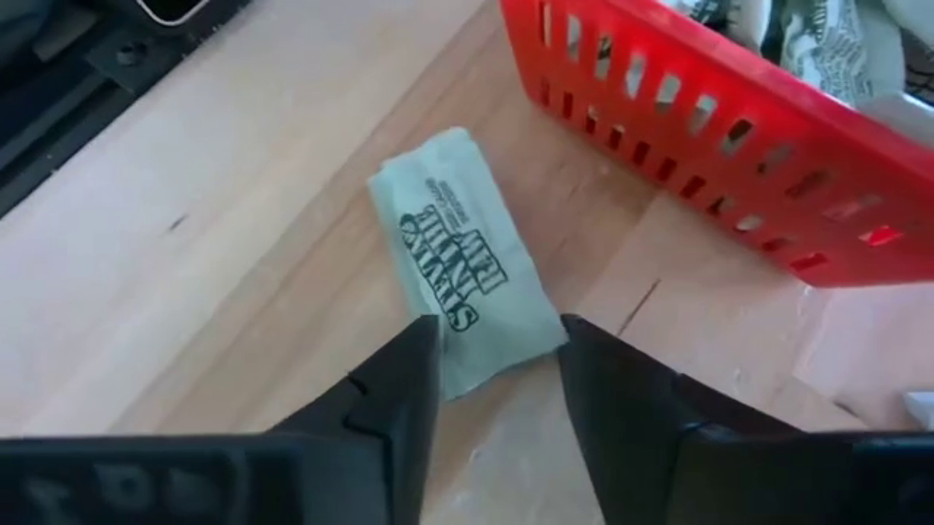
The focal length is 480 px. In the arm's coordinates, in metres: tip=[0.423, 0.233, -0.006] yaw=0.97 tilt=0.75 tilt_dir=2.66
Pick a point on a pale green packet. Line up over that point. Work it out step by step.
Pale green packet: at (466, 277)
Where the gripper would land: (509, 342)
Offset right in the image ~ -0.010 m
Offset up in the image ~ 0.015 m
Image right, in the arm's axes = (cos(yaw), sin(yaw)) = (cos(0.97), sin(0.97)) = (0.565, 0.825)
Image up, in the arm's axes = (-sin(yaw), cos(yaw)) = (-0.825, 0.565)
Move = offset right * image right + offset up * image up = -0.010 * (0.565, 0.825) + 0.015 * (-0.825, 0.565) = (-0.018, 0.000) m
Target = tip + move = (0.423, 0.233) + (-0.018, 0.000) = (0.405, 0.233) m
Length of the move = sqrt((-0.018)**2 + 0.000**2) = 0.018 m
Already lined up (within 0.02 m)? 0.018 < 0.02, so yes
